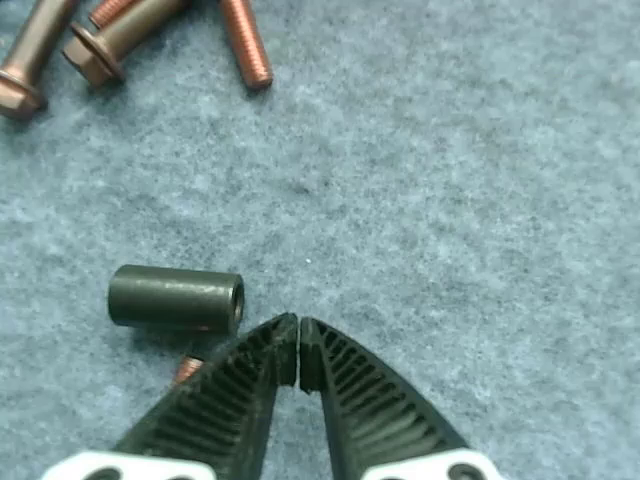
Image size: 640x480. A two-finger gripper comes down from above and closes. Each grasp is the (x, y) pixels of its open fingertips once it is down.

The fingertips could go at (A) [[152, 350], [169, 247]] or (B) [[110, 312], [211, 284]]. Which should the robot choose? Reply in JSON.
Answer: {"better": "A", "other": "finger_hits_object"}

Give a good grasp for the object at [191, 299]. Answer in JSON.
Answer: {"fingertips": [[177, 369], [191, 234]]}

